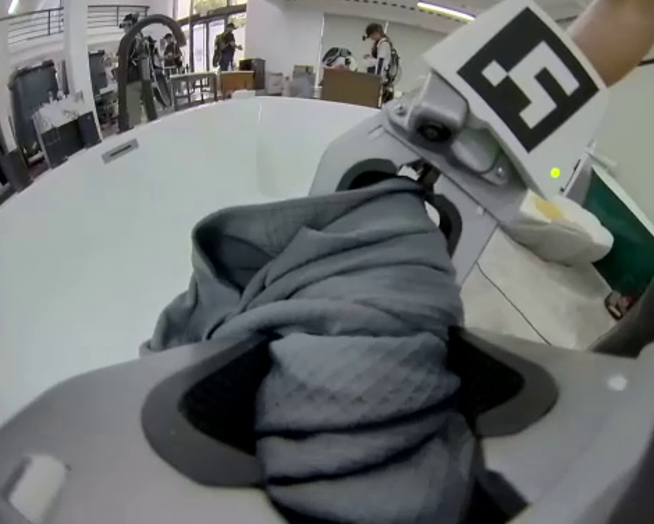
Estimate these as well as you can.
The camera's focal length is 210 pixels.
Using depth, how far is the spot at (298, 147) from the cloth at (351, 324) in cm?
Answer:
96.5 cm
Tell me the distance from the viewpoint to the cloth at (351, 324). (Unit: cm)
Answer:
9.8 cm
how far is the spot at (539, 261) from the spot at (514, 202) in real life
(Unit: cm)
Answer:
139.2 cm
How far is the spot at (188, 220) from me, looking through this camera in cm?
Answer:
64.4 cm
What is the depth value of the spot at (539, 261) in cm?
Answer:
89.3 cm
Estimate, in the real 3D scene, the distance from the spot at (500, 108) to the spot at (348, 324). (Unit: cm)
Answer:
13.7 cm
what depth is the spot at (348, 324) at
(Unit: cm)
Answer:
9.9 cm
